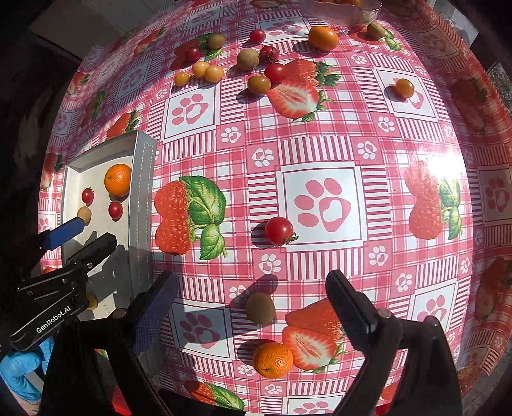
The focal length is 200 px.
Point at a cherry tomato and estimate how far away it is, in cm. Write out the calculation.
Pixel: (279, 231)
Endpoints: (272, 218), (286, 244)
Size in pixels = sqrt((286 - 272)^2 + (244 - 218)^2) = 30 px
True size ≈ 2.4 cm
Depth = focal length * true size / size in pixels = 200 * 2.4 / 30 = 16.0 cm
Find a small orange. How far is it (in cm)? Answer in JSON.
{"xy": [273, 359], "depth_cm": 13.6}
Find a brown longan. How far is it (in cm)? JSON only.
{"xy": [260, 308], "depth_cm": 14.8}
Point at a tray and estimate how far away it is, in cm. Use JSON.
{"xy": [141, 179], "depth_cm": 18.0}
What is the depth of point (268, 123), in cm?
17.3
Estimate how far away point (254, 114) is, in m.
0.177
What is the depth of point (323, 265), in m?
0.155
